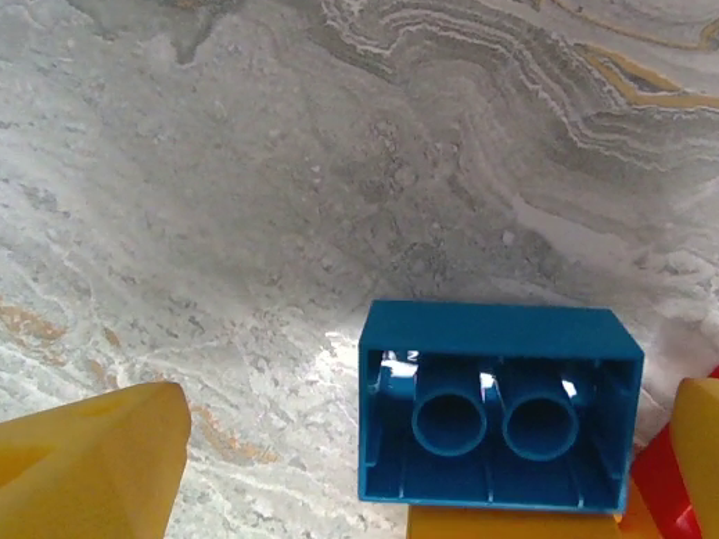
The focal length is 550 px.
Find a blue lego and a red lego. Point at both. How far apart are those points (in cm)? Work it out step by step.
Blue lego: at (543, 435), depth ≈ 9.8 cm
Red lego: at (654, 469), depth ≈ 11.3 cm
Offset in the image plane ≈ 3.0 cm
Depth offset = 11.3 - 9.8 = 1.5 cm
Distance = √(offset in the image plane² + depth offset²) = √(3.0² + 1.5²) = 3.4 cm
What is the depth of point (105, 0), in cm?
10.3
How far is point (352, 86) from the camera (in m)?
0.10
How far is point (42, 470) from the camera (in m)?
0.06
